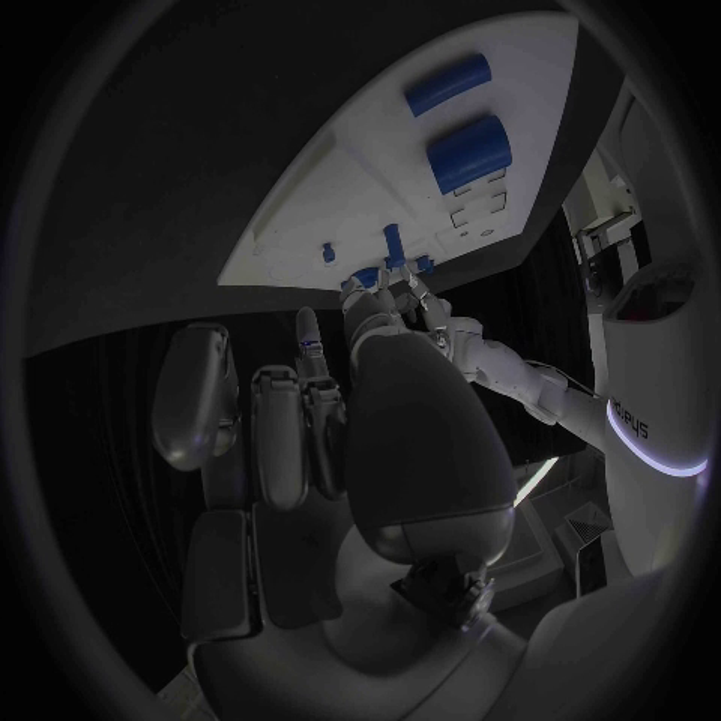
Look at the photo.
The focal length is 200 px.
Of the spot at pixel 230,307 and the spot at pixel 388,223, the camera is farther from the spot at pixel 230,307.
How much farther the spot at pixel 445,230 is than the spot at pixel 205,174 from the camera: 0.161 meters.
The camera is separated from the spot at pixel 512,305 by 1.255 meters.
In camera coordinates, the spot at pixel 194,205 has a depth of 0.114 meters.
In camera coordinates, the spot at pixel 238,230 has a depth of 0.164 meters.
